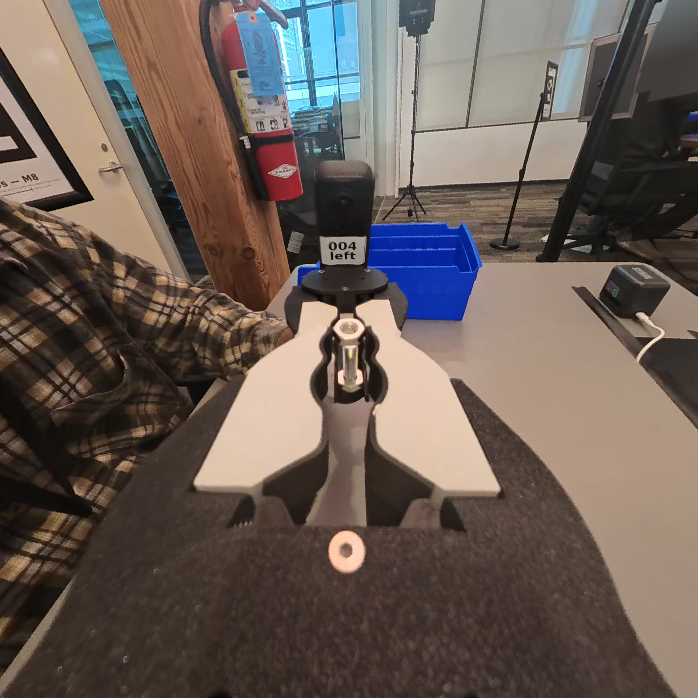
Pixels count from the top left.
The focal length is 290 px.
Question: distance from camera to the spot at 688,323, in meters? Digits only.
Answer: 0.447

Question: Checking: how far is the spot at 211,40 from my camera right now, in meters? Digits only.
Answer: 0.525

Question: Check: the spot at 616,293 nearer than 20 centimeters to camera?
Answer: no

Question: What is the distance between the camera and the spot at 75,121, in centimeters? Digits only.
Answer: 158.2

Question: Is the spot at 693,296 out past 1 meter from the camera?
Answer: no

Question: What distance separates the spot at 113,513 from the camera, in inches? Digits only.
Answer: 2.3

